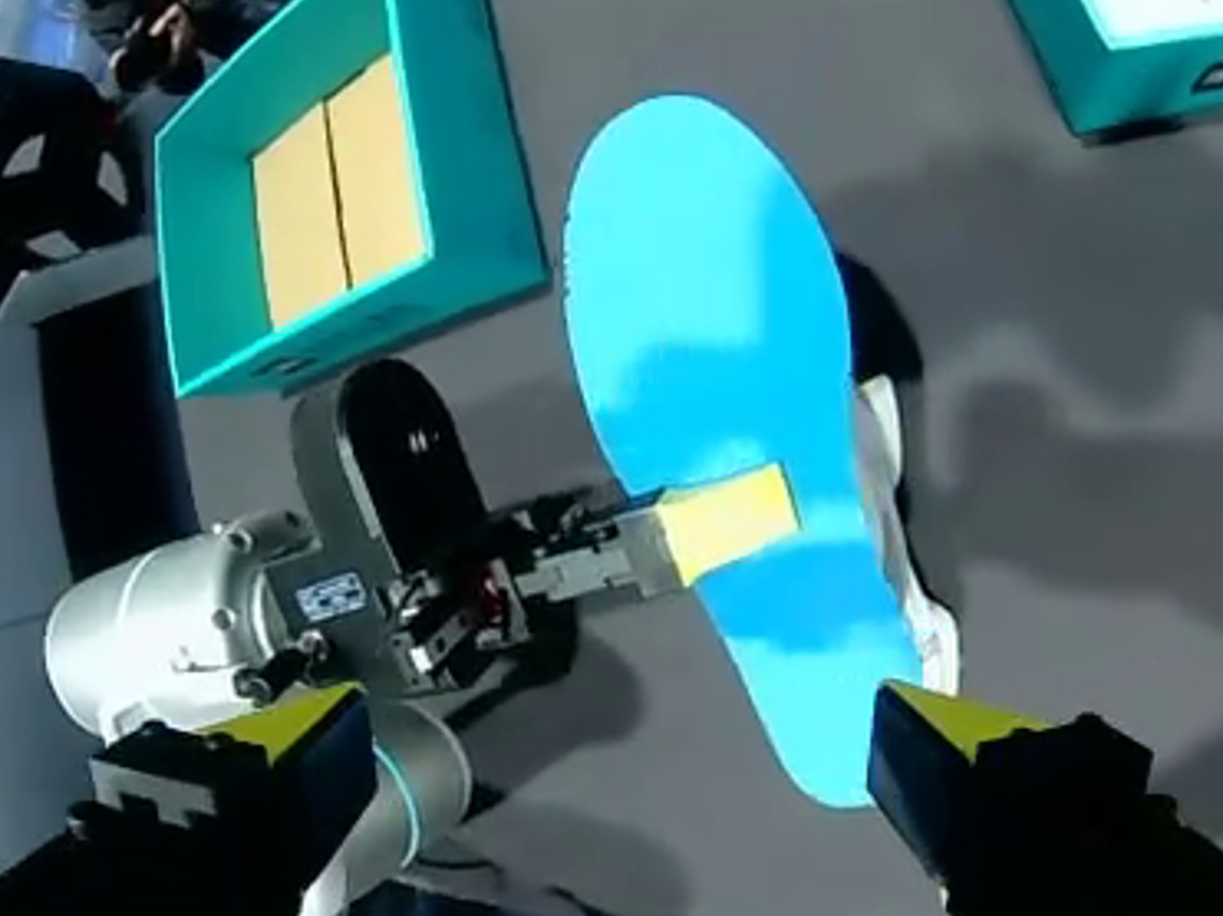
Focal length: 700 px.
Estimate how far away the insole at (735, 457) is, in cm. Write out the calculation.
Actual size ≈ 7.3 cm
Opposite edges: (621, 483), (853, 431)
Size in the image = √((853 − 621)² + (483 − 431)²) = 238 px
Distance = focal length × actual size / size in the image = 700 × 7.3 / 238 = 21.5 cm
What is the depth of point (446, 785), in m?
0.370
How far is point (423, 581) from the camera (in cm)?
18.8
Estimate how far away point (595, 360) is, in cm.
21.8
